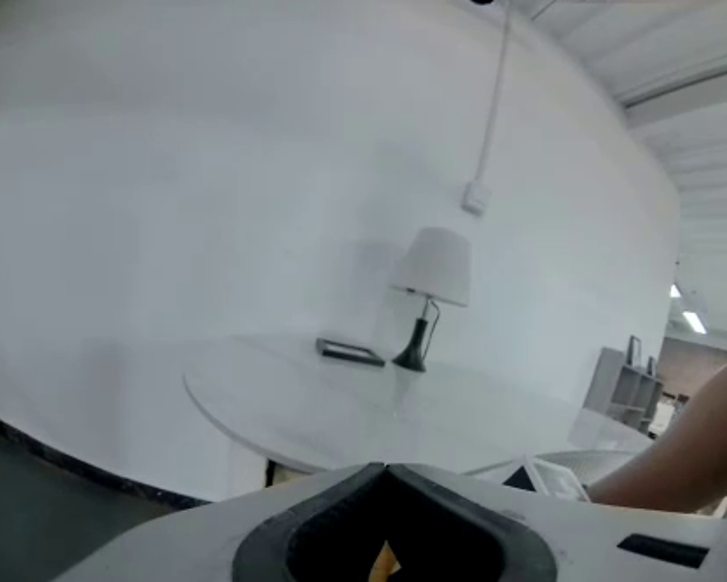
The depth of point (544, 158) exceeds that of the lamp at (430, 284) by 35cm.
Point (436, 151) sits 85cm from the camera.
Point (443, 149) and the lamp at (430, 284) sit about 55cm from each other.
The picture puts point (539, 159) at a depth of 94cm.
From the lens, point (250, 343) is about 51cm away.
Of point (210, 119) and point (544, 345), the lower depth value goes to point (210, 119).
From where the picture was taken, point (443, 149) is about 85cm away.
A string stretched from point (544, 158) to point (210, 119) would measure 124cm.
